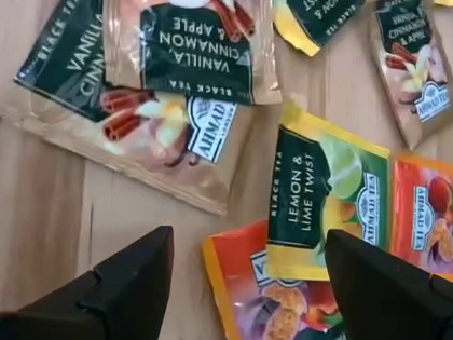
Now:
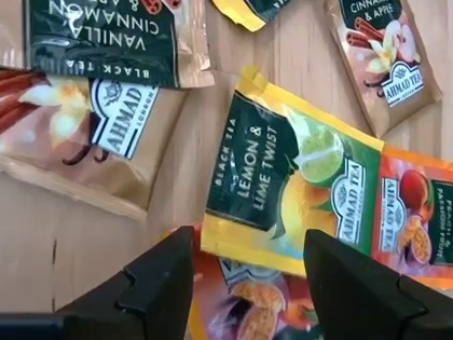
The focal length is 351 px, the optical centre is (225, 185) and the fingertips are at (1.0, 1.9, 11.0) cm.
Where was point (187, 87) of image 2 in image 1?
[259, 104]
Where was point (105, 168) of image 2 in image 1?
[196, 171]
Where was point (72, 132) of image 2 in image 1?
[173, 140]
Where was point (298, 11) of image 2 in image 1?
[345, 36]
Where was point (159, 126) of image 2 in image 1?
[237, 136]
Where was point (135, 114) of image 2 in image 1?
[220, 126]
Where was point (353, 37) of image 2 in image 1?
[391, 60]
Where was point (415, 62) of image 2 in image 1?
[443, 81]
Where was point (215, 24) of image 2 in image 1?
[279, 49]
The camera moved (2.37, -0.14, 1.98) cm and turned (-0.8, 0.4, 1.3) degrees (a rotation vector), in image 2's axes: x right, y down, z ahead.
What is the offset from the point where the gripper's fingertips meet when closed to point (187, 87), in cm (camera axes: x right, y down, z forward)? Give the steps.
Match in image 1: (259, 104)
Lens distortion: small
With the camera's turn undone = (259, 104) rotated by (0.8, -0.4, -1.3) degrees = (255, 98)
Parallax in x = 255 - 187 = 68 px
Pixels from centre = 255 - 225 = 30 px
Depth = (focal length * move right - pixels from centre * move ahead) / parallax = (351 * 2.37 - 30 * 1.98) / 68 = (831.87 - 59.4) / 68 = 772.47 / 68 = 11.4 cm
Right of the camera = (x - centre x) * depth / focal length = (187 - 225) * 11.4 / 351 = -1.2 cm
Down from the camera = (y - centre y) * depth / focal length = (87 - 185) * 11.4 / 351 = -3.2 cm
Offset = (right, down, depth) - fingertips = (-1.2, -3.2, 11.4) - (1.0, 1.9, 11.0) = (-2.2, -5.1, 0.4) cm
Between the fingers? no
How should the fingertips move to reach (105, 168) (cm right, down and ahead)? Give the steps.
Match in image 1: (196, 171)
Lens distortion: small
With the camera's turn undone = (196, 171) rotated by (0.8, -0.4, -1.3) degrees = (193, 167)
Parallax in x = 193 - 105 = 88 px
Pixels from centre = 193 - 225 = -32 px
Depth = (focal length * move right - pixels from centre * move ahead) / parallax = (351 * 2.37 - (-32) * 1.98) / 88 = (831.87 - (-63.36)) / 88 = 895.23 / 88 = 10.2 cm
Right of the camera = (x - centre x) * depth / focal length = (105 - 225) * 10.2 / 351 = -3.5 cm
Down from the camera = (y - centre y) * depth / focal length = (168 - 185) * 10.2 / 351 = -0.5 cm
Offset = (right, down, depth) - fingertips = (-3.5, -0.5, 10.2) - (1.0, 1.9, 11.0) = (-4.5, -2.4, -0.8) cm
Between the fingers? no
